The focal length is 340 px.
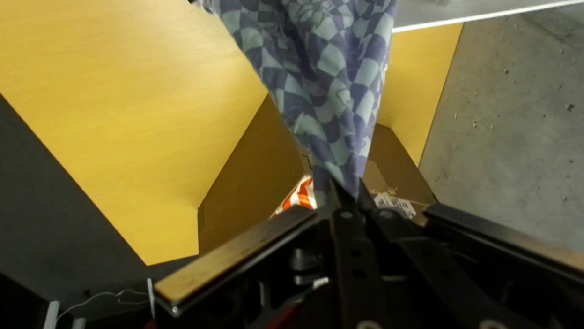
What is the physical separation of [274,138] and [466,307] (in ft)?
1.95

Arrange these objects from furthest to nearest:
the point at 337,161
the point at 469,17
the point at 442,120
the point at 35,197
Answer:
1. the point at 35,197
2. the point at 442,120
3. the point at 469,17
4. the point at 337,161

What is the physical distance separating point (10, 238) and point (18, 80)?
195.4cm

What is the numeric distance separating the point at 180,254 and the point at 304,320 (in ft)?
3.72

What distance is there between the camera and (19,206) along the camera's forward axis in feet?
6.13

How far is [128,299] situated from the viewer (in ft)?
9.43

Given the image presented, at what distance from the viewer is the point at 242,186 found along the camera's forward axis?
746 mm

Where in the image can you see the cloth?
(328,66)

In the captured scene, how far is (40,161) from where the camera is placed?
1.67m

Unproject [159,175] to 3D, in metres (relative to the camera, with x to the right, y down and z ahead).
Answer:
(-0.327, 0.028, 0.845)

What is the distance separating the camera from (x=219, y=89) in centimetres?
70.6

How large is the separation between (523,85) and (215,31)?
55.3 centimetres

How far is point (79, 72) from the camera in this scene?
24.41 inches

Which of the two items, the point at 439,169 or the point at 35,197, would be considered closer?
the point at 439,169

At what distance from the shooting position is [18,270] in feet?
7.50

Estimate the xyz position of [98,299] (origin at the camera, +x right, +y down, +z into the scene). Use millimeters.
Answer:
(-1572, 1091, 2773)

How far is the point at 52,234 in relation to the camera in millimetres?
2088

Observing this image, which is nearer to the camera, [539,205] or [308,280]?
[308,280]
